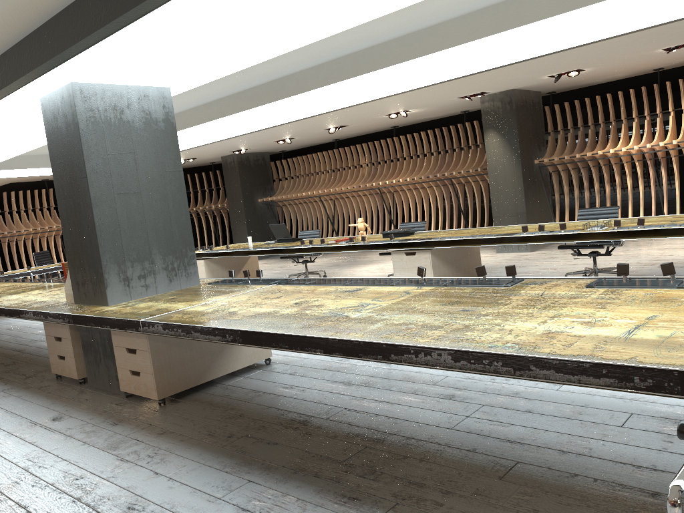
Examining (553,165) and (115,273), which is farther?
(553,165)

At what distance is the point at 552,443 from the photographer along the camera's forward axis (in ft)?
9.88

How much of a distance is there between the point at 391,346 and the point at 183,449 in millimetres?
1778

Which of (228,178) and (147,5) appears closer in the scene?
(147,5)

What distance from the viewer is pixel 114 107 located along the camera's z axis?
192 inches

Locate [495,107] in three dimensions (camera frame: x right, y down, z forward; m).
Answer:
(2.64, -2.39, 10.17)

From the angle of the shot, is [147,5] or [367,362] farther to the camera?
[367,362]

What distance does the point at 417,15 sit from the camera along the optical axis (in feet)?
16.0

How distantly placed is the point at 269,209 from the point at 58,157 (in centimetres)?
1077

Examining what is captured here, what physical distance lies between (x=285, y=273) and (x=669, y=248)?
6649 mm

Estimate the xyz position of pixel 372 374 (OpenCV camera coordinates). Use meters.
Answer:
(0.23, 0.98, 4.53)

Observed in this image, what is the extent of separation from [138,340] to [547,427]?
9.59 feet

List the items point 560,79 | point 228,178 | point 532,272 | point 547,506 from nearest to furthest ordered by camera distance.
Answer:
point 547,506 → point 532,272 → point 560,79 → point 228,178

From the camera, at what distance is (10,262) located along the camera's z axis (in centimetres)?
2800

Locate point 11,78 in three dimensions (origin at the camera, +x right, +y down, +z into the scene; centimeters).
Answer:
(-248, -126, 444)

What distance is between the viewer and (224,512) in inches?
108

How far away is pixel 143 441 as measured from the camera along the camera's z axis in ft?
12.4

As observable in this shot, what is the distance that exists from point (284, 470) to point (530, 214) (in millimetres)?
8145

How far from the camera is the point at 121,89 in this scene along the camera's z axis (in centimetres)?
494

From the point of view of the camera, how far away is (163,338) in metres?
4.44

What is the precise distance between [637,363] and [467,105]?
1007 centimetres

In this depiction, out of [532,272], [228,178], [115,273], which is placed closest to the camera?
[115,273]

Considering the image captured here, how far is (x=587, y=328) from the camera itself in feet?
7.64
